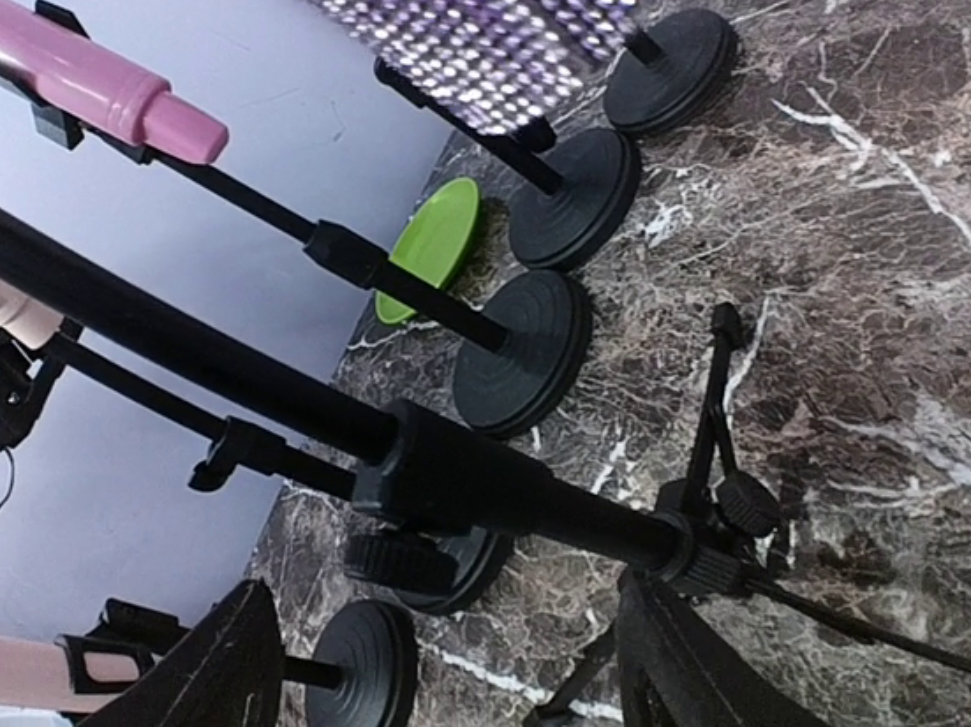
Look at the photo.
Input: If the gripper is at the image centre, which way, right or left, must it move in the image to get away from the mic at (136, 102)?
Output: right
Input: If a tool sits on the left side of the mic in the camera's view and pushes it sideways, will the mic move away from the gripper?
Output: no
